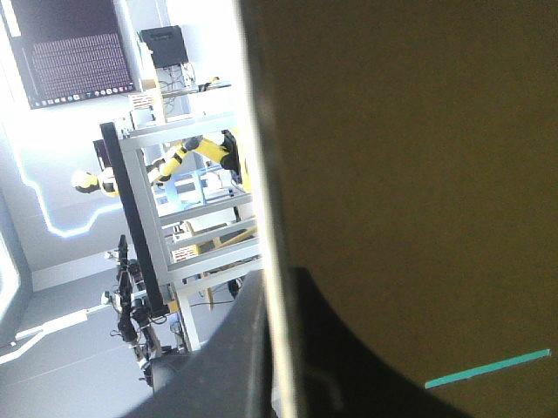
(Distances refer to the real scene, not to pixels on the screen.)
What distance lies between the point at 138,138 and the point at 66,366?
105.87 inches

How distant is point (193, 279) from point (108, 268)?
8.349ft

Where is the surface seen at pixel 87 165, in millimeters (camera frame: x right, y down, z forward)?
(-2133, -247, 4922)

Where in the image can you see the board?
(401, 174)

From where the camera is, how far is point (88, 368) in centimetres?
413.7

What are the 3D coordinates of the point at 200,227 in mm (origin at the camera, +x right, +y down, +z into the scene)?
(-603, 321, 3431)

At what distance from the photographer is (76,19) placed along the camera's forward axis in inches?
178.31

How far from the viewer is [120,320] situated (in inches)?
129.44

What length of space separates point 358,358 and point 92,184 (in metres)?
5.101

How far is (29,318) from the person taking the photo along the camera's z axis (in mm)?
4628

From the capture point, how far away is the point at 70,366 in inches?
164.83

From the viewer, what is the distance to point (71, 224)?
5.073 meters

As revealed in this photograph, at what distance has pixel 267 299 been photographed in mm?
98

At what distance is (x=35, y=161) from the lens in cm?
474.2

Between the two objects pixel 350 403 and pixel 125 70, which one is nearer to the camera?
pixel 350 403

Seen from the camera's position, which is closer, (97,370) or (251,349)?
(251,349)

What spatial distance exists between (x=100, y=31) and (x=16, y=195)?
200.3 cm

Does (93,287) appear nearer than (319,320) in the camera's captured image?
No
